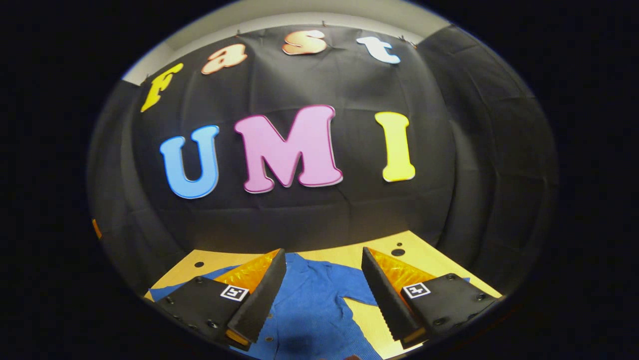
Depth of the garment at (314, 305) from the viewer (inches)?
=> Approx. 12.1 in.
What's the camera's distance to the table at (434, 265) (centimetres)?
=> Approx. 37.7 cm.
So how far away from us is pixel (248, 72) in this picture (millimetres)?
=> Approx. 463 mm.
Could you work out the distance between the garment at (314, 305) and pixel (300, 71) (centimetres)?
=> Approx. 89.6 cm.
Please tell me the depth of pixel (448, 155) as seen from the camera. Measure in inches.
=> Approx. 23.9 in.
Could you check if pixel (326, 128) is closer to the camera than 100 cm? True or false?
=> True.
